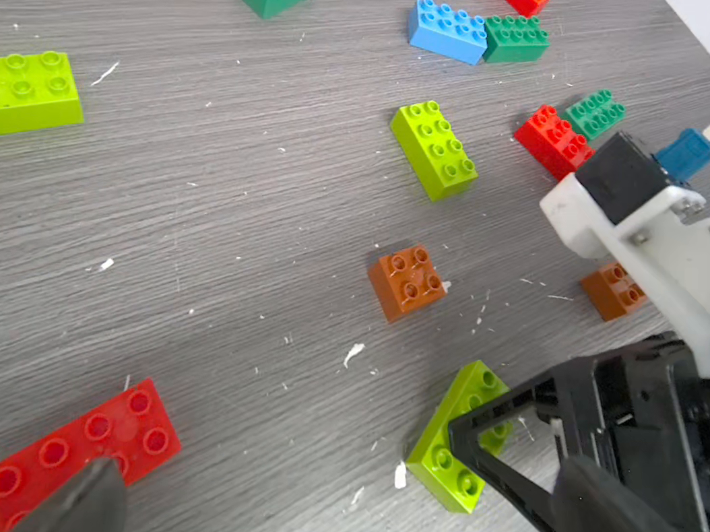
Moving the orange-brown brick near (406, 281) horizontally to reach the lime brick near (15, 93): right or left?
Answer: left
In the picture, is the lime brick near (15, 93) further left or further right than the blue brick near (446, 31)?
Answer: left
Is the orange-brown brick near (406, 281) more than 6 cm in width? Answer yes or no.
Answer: no
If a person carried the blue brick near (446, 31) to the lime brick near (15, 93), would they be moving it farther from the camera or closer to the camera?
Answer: closer
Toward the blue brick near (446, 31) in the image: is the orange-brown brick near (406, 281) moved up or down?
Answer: up
